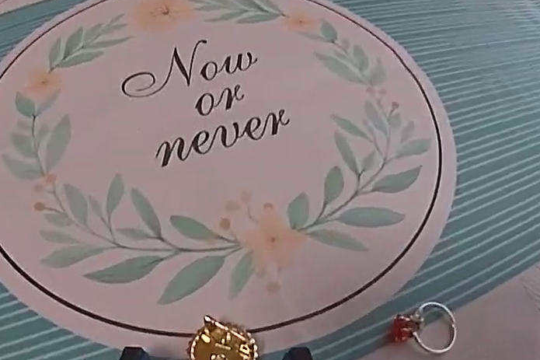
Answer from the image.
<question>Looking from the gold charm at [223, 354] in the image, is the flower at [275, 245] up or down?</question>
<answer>up</answer>
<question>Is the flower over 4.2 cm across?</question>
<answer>no</answer>
